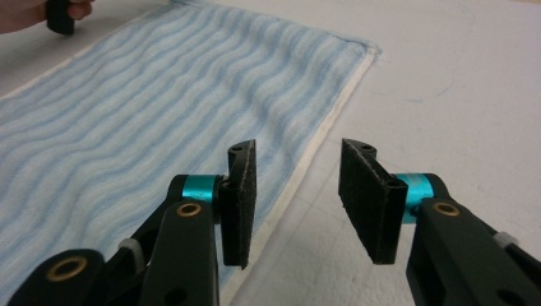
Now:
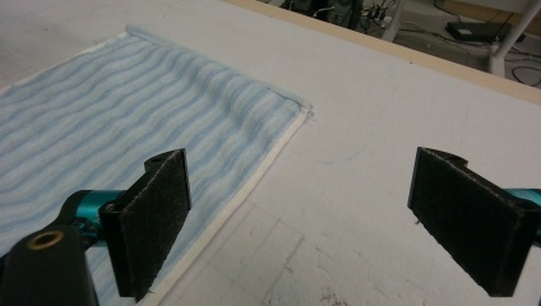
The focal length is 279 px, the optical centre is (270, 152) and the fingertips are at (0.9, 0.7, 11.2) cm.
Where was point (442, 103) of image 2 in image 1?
[533, 32]
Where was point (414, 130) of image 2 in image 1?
[506, 61]
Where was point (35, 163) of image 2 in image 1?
[110, 123]
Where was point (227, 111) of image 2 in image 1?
[288, 58]
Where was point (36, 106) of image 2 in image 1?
[98, 73]
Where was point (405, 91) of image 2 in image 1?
[483, 24]
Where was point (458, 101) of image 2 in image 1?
out of view
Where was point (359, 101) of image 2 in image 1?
[431, 37]
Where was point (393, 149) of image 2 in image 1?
[487, 81]
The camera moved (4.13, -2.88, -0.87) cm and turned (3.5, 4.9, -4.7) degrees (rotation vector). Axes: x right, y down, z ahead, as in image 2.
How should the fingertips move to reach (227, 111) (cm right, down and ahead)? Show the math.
In image 1: (288, 58)
Lens distortion: small
Without the rotation = (288, 58) rotated by (-3.5, -4.9, 4.7) degrees = (271, 78)
Disparity in x = 271 - 227 = 44 px
Pixels from centre = 271 - 270 = 1 px
Depth = (focal length * move right - pixels from centre * move ahead) / disparity = (279 * 4.13 - 1 * (-0.87)) / 44 = (1152.27 - (-0.87)) / 44 = 1153.14 / 44 = 26.2 cm
Right of the camera = (x - centre x) * depth / focal length = (227 - 270) * 26.2 / 279 = -4.0 cm
Down from the camera = (y - centre y) * depth / focal length = (111 - 152) * 26.2 / 279 = -3.9 cm
Offset = (right, down, depth) - fingertips = (-4.0, -3.9, 26.2) - (0.9, 0.7, 11.2) = (-4.9, -4.6, 15.0) cm
Between the fingers? no
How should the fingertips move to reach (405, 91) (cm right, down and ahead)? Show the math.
In image 1: (483, 24)
Lens distortion: small
Without the rotation = (483, 24) rotated by (-3.5, -4.9, 4.7) degrees = (451, 66)
Disparity in x = 451 - 405 = 46 px
Pixels from centre = 451 - 270 = 181 px
Depth = (focal length * move right - pixels from centre * move ahead) / disparity = (279 * 4.13 - 181 * (-0.87)) / 46 = (1152.27 - (-157.47)) / 46 = 1309.74 / 46 = 28.5 cm
Right of the camera = (x - centre x) * depth / focal length = (405 - 270) * 28.5 / 279 = 13.8 cm
Down from the camera = (y - centre y) * depth / focal length = (91 - 152) * 28.5 / 279 = -6.2 cm
Offset = (right, down, depth) - fingertips = (13.8, -6.2, 28.5) - (0.9, 0.7, 11.2) = (12.9, -6.9, 17.3) cm
Between the fingers? no
